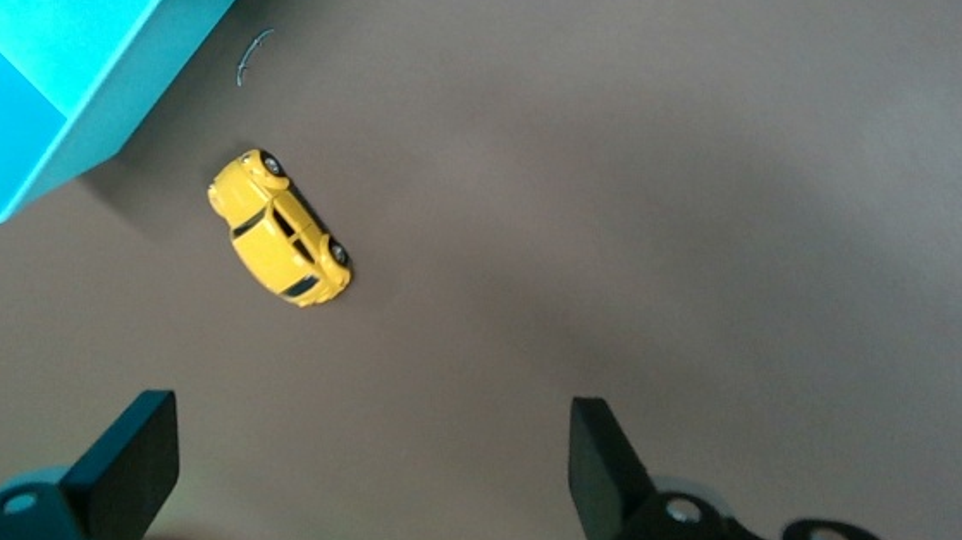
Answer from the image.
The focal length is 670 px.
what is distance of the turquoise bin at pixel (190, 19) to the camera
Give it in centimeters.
Close to 35.6 centimeters.

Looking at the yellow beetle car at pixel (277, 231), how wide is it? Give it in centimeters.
That'd be about 5.3 centimeters.

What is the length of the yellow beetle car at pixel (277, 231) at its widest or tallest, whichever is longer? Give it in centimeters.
around 10.4 centimeters

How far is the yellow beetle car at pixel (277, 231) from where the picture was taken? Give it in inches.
15.5 inches, roughly.

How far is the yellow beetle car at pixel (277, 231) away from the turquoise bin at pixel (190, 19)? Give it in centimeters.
roughly 12.8 centimeters

